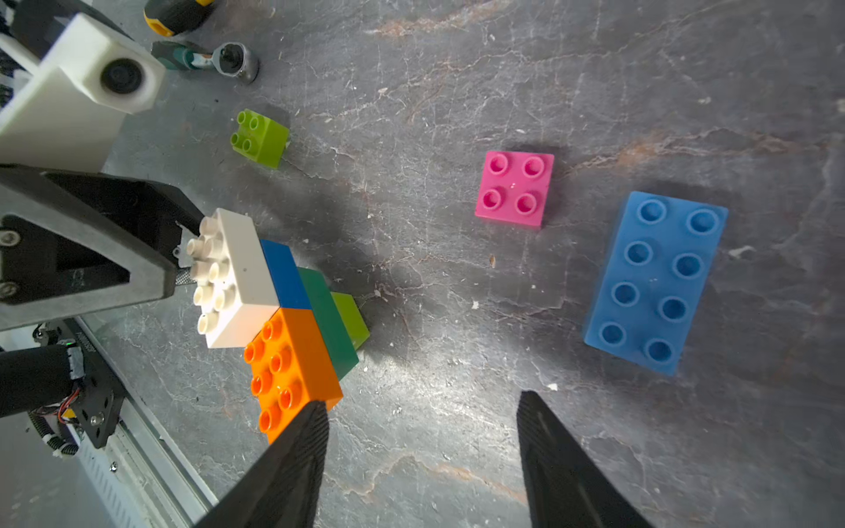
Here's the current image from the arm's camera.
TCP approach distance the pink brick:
79 mm
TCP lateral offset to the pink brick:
right: 47 mm
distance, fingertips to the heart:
83 mm
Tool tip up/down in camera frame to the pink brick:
up
